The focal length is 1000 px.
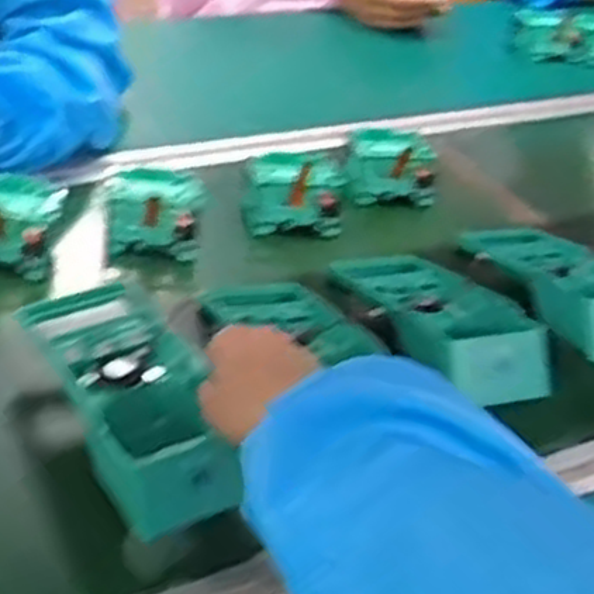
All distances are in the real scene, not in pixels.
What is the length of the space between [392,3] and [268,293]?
61.9cm

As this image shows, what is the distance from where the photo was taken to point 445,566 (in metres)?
0.417

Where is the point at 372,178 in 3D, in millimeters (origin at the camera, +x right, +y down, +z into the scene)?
(66, -106, 920)

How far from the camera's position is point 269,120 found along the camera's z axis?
129.4 centimetres

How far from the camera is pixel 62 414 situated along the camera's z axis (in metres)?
0.612

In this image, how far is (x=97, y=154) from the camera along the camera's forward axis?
873 mm

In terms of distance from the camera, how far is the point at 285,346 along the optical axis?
54.8 centimetres

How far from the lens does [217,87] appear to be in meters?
1.281

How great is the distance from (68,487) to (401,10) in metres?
0.855

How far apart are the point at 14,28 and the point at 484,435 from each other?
2.039 feet

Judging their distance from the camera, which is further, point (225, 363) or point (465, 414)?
point (225, 363)

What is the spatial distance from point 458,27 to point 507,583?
3.161 ft

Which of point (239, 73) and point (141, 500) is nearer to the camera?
point (141, 500)

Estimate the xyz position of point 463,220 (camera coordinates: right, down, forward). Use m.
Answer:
(0.147, -0.068, 0.925)

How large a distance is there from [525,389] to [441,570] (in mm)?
297

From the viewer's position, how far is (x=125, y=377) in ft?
2.010

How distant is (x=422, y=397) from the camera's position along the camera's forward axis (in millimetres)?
473

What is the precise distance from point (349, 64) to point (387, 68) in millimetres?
47

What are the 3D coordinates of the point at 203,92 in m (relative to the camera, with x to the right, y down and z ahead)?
(-0.120, -0.260, 1.281)

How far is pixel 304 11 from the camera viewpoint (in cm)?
126.0

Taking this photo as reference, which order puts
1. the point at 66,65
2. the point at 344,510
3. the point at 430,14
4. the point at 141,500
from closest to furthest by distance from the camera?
the point at 344,510
the point at 141,500
the point at 66,65
the point at 430,14

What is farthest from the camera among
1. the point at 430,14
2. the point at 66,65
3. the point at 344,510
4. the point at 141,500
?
the point at 430,14

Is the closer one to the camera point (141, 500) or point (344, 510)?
point (344, 510)
